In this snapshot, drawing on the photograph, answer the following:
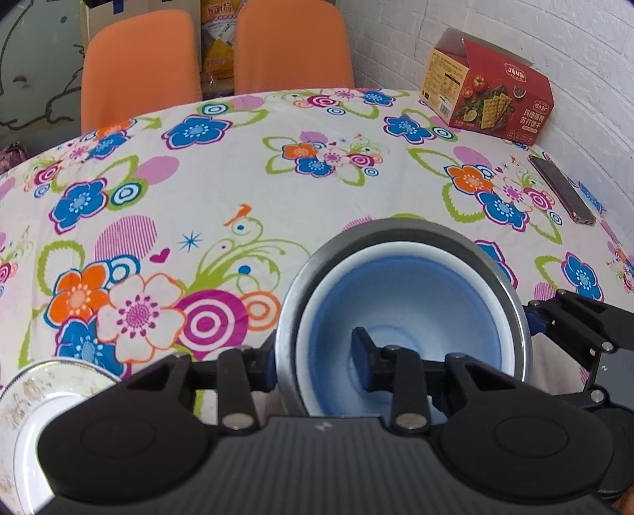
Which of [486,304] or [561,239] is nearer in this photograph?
[486,304]

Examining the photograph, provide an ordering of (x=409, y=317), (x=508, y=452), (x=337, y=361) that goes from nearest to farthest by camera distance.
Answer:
1. (x=508, y=452)
2. (x=337, y=361)
3. (x=409, y=317)

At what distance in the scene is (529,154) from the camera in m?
0.413

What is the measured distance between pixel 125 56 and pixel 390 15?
0.834 meters

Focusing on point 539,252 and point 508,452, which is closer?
point 508,452

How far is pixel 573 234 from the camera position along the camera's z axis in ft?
1.025

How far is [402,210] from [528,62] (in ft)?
1.665

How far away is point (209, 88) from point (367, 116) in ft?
2.647

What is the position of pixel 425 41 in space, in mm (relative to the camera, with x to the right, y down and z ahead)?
(286, -646, 644)

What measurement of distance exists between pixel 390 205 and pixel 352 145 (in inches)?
4.27

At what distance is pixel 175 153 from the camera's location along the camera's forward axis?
29.0cm

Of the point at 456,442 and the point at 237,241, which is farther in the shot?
the point at 237,241

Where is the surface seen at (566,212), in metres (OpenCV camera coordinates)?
(0.372, -0.080, 0.342)

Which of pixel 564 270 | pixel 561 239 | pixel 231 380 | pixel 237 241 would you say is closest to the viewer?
pixel 231 380

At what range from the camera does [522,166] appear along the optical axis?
0.394 metres

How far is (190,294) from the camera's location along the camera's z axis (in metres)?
0.194

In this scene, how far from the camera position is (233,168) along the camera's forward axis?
28.2 cm

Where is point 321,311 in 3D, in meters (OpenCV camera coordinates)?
(-0.002, 0.021, 0.131)

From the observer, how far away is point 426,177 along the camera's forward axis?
317 millimetres

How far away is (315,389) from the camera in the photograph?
0.117 m

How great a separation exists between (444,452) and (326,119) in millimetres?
399

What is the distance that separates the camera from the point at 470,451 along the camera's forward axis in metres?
0.047

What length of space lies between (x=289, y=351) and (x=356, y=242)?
0.062m
